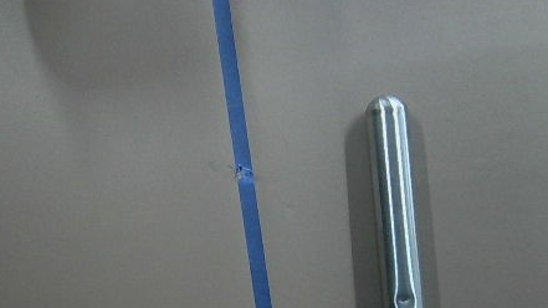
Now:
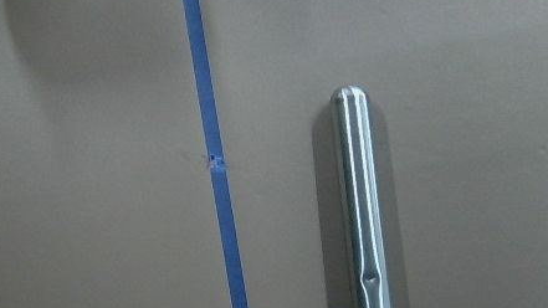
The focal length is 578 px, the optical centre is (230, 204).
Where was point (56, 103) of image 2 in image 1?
[77, 108]
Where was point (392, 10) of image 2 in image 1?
[432, 16]
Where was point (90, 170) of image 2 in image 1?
[111, 179]
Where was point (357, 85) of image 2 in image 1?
[394, 95]
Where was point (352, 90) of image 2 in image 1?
[390, 100]
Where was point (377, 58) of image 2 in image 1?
[415, 67]
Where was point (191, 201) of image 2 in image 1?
[217, 214]
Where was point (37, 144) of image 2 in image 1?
[57, 151]
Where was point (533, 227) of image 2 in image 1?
out of view
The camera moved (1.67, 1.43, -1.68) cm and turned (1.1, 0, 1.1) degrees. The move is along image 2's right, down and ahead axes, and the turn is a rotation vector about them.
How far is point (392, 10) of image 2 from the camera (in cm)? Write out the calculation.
Match in image 1: (432, 16)
Lens distortion: small
Without the rotation = (432, 16) rotated by (-1.1, 0, -1.1) degrees = (427, 24)
Disparity in x = 427 - 392 = 35 px
Pixels from centre = 427 - 230 = 197 px
Depth = (focal length · move right - pixels from centre · move ahead) / disparity = (578 · 1.67 - 197 · (-1.68)) / 35 = (965.26 - (-330.96)) / 35 = 1296.22 / 35 = 37.0 cm
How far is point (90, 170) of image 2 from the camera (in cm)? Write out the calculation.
Match in image 1: (111, 179)
Lens distortion: small
Without the rotation = (111, 179) rotated by (-1.1, 0, -1.1) degrees = (111, 192)
Disparity in y = 192 - 170 = 22 px
Pixels from centre = 192 - 204 = -12 px
Depth = (focal length · move down - pixels from centre · move ahead) / disparity = (578 · 1.43 - (-12) · (-1.68)) / 22 = (826.54 - 20.16) / 22 = 806.38 / 22 = 36.7 cm
